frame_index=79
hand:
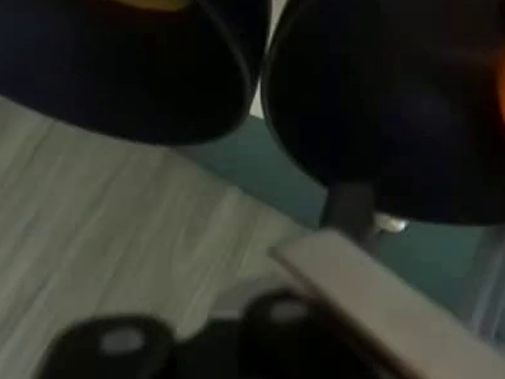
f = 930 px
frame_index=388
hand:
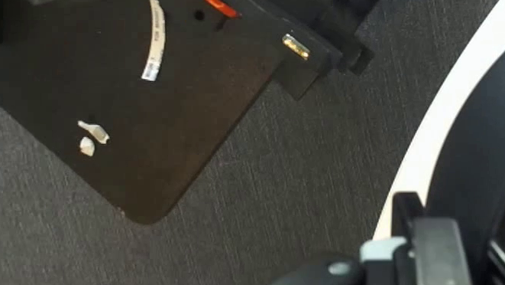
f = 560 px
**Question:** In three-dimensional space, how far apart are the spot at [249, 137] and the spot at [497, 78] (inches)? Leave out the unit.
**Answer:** 41.0

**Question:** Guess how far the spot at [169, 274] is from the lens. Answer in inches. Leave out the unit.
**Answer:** 51.8

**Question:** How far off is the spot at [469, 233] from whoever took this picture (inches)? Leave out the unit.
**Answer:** 5.0

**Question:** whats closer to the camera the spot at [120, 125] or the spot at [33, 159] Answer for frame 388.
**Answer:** spot at [120, 125]

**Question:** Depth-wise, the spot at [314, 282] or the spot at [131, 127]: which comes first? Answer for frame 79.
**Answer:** spot at [314, 282]

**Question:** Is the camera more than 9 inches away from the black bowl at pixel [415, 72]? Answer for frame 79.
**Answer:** yes

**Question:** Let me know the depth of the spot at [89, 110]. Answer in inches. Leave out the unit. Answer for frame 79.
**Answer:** 15.6

